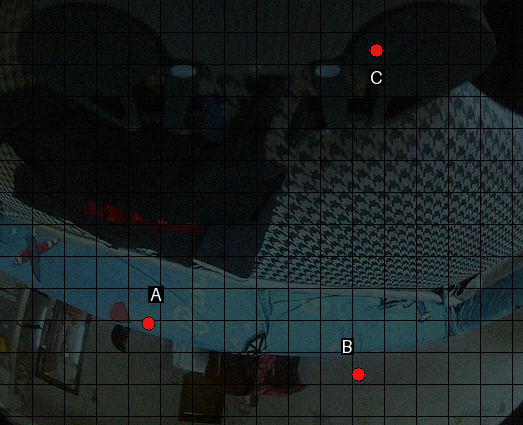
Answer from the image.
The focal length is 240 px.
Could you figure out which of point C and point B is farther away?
point B
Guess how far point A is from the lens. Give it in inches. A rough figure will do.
roughly 18 inches
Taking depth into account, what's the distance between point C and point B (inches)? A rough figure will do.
roughly 70 inches
